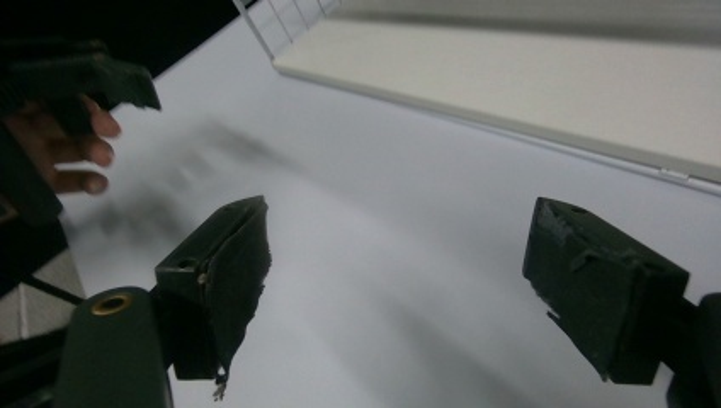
For this image, determine the depth of pixel (x=196, y=130). In millimeters, please. Reply in plain English. -> Maybe 370 millimeters.
For this image, determine the depth of pixel (x=50, y=70). In millimeters, please. Reply in plain English. -> Maybe 206 millimeters.
For this image, determine the depth of pixel (x=36, y=80). In millimeters, please. Reply in plain English. -> Maybe 205 millimeters.
For this image, determine the depth of pixel (x=193, y=170). In millimeters, please. Reply in plain English. -> Maybe 324 millimeters.
For this image, determine the depth of pixel (x=614, y=233). In millimeters, please. Reply in plain English. -> Maybe 76 millimeters.
